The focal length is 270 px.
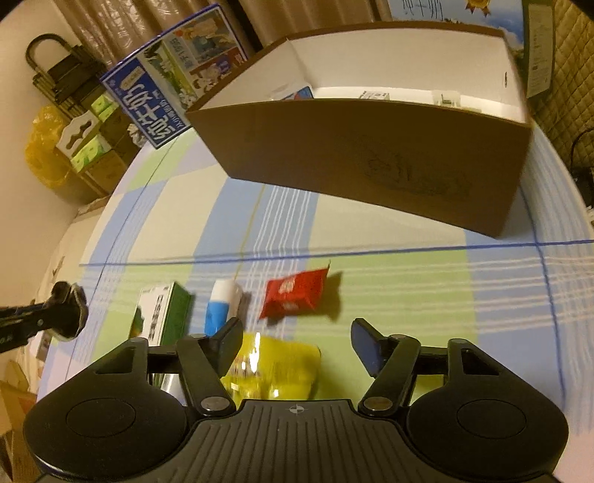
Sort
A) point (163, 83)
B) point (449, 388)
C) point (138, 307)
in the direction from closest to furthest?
point (449, 388), point (138, 307), point (163, 83)

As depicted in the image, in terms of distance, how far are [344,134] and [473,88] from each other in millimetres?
269

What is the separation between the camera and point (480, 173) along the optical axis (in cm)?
15.9

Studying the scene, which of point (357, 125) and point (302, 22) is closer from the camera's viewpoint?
point (357, 125)

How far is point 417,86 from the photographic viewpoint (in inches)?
13.15

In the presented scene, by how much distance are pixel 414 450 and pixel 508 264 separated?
0.707 ft

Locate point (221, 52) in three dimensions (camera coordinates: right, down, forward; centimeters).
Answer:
(-14.9, -40.7, 42.8)

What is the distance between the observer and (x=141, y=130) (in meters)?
0.50

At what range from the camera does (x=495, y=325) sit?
169 millimetres

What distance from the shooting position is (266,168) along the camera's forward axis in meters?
0.31

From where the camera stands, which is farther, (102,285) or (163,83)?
(163,83)

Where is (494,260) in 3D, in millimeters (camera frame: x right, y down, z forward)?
(168, 3, 193)

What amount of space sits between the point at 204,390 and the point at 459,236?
0.23m

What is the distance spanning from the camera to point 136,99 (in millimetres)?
438

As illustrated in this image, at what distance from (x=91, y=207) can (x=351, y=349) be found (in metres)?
1.69

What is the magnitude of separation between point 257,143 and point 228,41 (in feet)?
1.15

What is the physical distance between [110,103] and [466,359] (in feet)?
5.50

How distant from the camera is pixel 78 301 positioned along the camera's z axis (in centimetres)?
20.0

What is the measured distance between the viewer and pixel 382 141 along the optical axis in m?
0.19

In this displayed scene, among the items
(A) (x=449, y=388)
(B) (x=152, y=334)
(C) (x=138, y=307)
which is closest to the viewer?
(A) (x=449, y=388)

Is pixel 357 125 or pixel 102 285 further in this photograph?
pixel 102 285

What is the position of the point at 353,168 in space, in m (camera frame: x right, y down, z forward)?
(0.050, -0.078, 0.232)

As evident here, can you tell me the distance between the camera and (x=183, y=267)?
32.0cm
